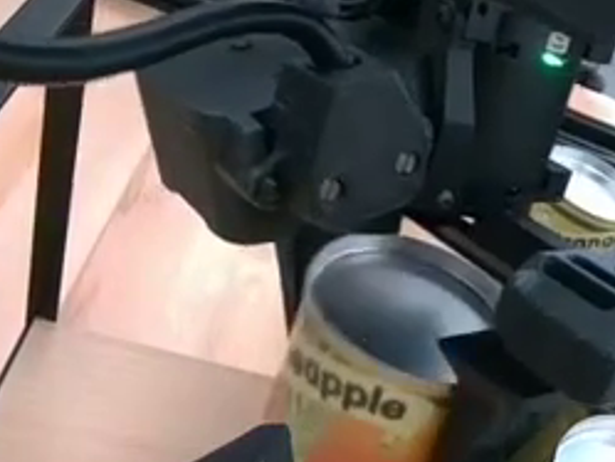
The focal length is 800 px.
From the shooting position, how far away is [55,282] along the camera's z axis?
33.5 cm

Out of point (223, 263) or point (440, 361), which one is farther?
point (223, 263)

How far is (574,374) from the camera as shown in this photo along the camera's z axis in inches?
6.81

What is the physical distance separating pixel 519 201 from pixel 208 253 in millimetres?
251

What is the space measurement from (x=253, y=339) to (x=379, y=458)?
0.18m

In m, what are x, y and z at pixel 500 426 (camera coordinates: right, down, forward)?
(0.054, 0.055, 0.218)

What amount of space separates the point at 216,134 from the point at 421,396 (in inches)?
3.68

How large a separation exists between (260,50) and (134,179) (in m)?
0.30

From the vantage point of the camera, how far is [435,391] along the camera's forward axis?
0.734ft

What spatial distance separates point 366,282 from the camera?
0.810 ft

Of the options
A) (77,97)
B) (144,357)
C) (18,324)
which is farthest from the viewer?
(18,324)

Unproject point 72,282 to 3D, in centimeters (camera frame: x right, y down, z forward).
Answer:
(-10.8, 2.6, 40.8)

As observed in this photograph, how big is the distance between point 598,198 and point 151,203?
0.814 ft

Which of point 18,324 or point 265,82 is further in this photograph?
point 18,324

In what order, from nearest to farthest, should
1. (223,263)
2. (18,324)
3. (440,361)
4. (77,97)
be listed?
(440,361)
(77,97)
(18,324)
(223,263)

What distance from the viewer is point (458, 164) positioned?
21.6cm

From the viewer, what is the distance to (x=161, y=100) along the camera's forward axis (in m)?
0.19

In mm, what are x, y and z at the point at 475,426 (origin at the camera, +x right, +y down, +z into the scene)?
(48, 56, 222)

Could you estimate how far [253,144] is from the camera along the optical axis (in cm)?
18.2

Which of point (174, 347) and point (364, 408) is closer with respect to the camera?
point (364, 408)

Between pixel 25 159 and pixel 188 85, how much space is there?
30.6 cm

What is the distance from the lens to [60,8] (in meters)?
0.23

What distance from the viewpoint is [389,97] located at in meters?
0.18
